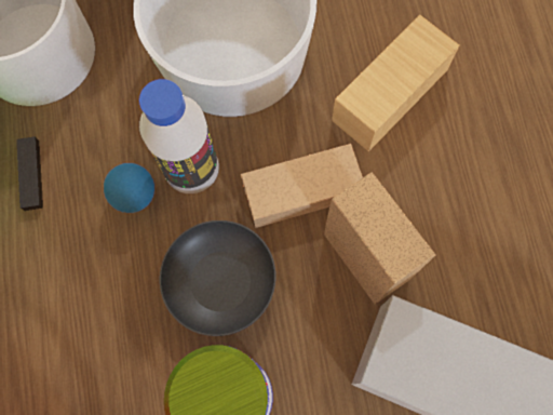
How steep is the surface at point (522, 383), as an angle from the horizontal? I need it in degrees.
About 0°
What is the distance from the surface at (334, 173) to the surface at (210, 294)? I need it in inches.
About 6 inches
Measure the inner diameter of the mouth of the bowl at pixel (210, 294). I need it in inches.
About 4 inches
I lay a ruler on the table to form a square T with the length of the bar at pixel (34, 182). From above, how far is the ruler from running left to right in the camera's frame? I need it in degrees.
About 5°
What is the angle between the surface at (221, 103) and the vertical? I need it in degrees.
About 6°
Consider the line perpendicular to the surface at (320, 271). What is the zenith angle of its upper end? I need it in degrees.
About 0°
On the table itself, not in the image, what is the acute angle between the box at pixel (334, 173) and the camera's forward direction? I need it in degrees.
About 78°
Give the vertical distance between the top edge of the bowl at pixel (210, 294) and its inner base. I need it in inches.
About 1 inch
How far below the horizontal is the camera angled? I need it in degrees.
About 74°
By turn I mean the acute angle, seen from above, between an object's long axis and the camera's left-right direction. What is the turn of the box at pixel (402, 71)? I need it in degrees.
About 46°
